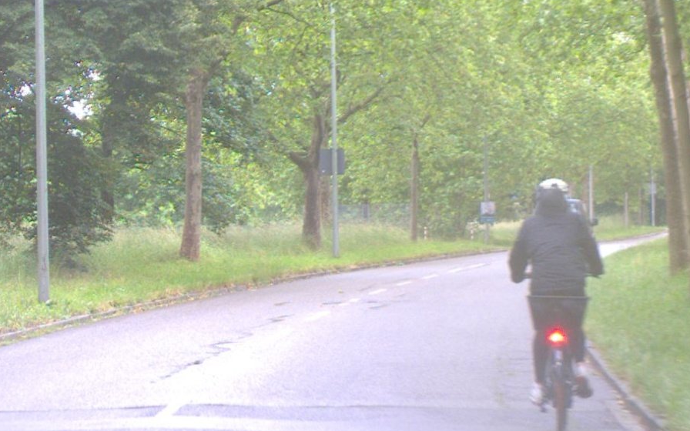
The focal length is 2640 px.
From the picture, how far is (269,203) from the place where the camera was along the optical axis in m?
77.8

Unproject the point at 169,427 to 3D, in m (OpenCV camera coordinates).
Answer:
(-1.28, 1.53, 19.17)

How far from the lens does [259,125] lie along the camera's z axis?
75.5m

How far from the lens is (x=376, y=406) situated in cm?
2085

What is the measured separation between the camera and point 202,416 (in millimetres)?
19882

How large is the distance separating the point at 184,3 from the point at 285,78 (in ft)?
64.8

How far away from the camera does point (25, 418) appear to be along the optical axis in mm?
20387

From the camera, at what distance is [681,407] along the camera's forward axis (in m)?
19.0

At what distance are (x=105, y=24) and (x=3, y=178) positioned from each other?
7808mm

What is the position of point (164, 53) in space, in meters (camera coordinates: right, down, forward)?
(-3.38, -3.01, 49.44)

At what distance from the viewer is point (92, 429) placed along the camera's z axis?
1917 centimetres

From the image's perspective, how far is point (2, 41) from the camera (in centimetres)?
5223

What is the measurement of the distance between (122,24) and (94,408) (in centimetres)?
2854

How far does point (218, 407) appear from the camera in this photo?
20.9 meters

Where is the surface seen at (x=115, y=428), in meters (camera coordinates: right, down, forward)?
(-1.69, 1.56, 19.39)
